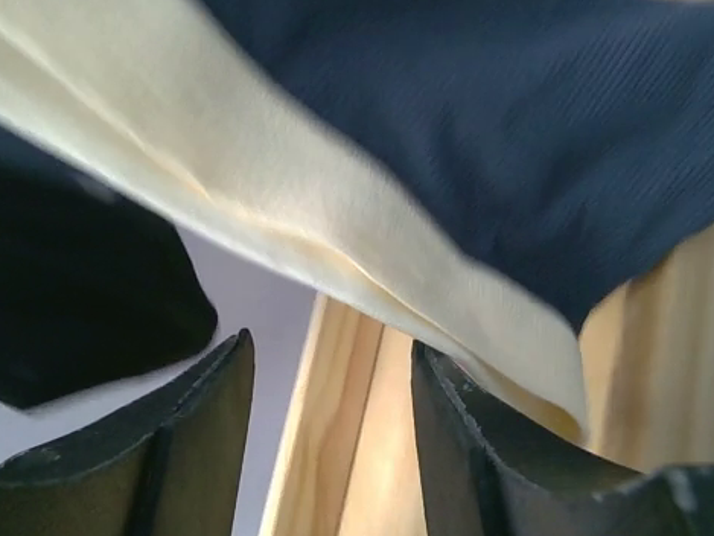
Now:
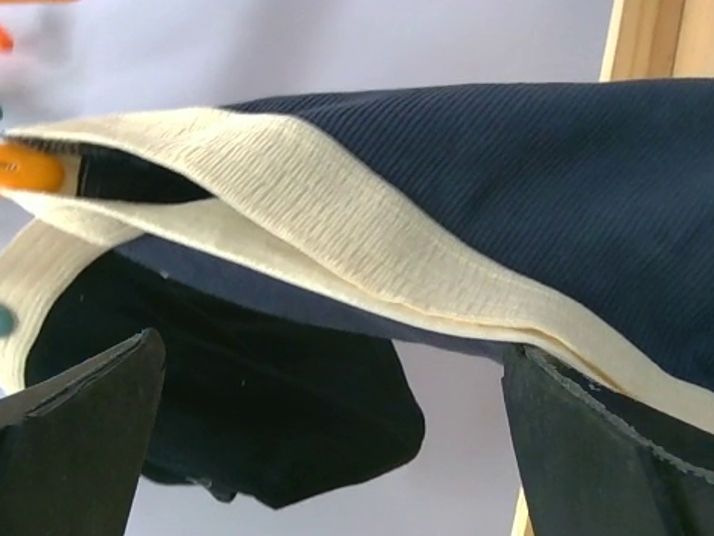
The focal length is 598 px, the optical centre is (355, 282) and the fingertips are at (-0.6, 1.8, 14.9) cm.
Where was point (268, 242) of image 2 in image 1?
out of view
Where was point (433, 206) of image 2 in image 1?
[243, 29]
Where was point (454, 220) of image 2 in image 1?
[269, 51]
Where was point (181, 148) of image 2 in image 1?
out of view
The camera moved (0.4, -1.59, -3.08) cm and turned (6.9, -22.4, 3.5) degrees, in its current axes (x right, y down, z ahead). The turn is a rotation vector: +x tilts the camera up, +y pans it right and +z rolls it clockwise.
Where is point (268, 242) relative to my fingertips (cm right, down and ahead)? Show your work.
Match in image 1: out of view, so can't triangulate
Estimated depth: about 17.0 cm
Right of the camera = (x - centre x) * depth / focal length = (268 - 355) * 17.0 / 598 = -2.5 cm
Down from the camera = (y - centre y) * depth / focal length = (242 - 282) * 17.0 / 598 = -1.1 cm
From the fingertips = (right, down, depth) - fingertips = (-2.5, -1.1, 17.0) - (-0.6, 1.8, 14.9) = (-1.9, -2.9, 2.1) cm
Would closing now pinch that exact spot? no
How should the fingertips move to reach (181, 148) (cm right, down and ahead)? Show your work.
Match in image 1: out of view, so can't triangulate
Estimated depth: about 17.3 cm
Right of the camera = (x - centre x) * depth / focal length = (181 - 355) * 17.3 / 598 = -5.0 cm
Down from the camera = (y - centre y) * depth / focal length = (148 - 282) * 17.3 / 598 = -3.9 cm
From the fingertips = (right, down, depth) - fingertips = (-5.0, -3.9, 17.3) - (-0.6, 1.8, 14.9) = (-4.4, -5.7, 2.4) cm
Would closing now pinch that exact spot? no
